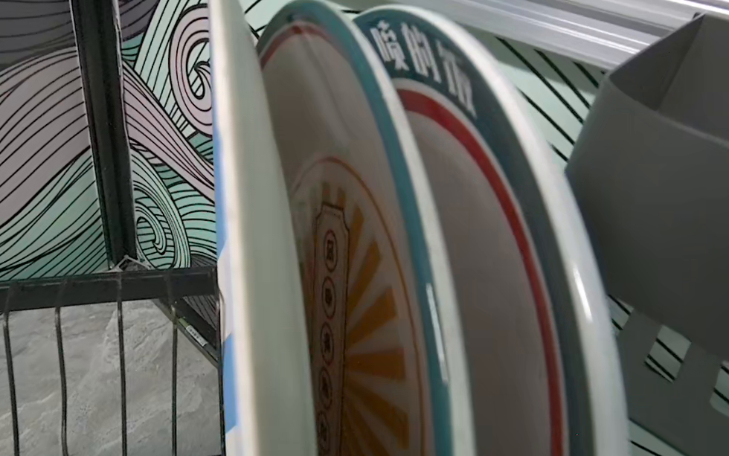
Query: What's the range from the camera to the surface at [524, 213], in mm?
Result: about 95 millimetres
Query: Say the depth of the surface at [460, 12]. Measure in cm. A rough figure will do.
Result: about 25 centimetres
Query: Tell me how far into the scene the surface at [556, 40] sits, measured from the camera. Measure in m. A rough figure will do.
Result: about 0.22 metres
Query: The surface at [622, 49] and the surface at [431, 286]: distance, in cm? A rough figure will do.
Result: about 18 centimetres
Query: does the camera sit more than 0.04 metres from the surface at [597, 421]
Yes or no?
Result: yes
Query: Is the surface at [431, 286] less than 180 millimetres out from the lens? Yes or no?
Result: yes
